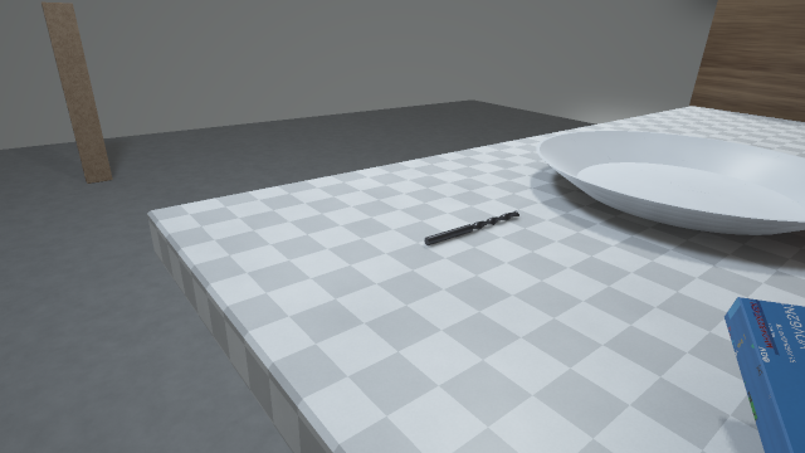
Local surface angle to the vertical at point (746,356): 0°
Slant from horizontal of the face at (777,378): 20°
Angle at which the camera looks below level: 24°
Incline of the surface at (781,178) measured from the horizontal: 33°
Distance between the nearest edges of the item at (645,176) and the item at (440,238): 0.042 meters
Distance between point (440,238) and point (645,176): 0.212 meters
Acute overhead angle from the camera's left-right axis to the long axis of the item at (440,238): 37°
